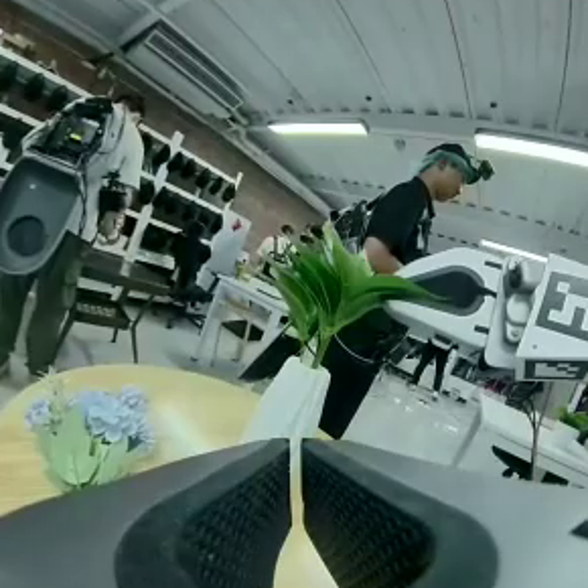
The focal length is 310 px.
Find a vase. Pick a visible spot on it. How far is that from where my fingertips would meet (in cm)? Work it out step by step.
Where the fingertips would meet: pixel (309, 430), depth ≈ 11.0 cm
Vase: pixel (290, 408), depth ≈ 28.8 cm
Ahead = object depth - fingertip depth = 28.8 - 11.0 = 17.8 cm
Right of the fingertips ≈ -0.6 cm
Down from the fingertips ≈ 6.3 cm
Total distance = √(ahead² + right² + down²) = √(17.8² + (-0.6)² + 6.3²) = 18.9 cm
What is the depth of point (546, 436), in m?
1.11
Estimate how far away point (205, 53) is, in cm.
250.7
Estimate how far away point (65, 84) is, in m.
2.00
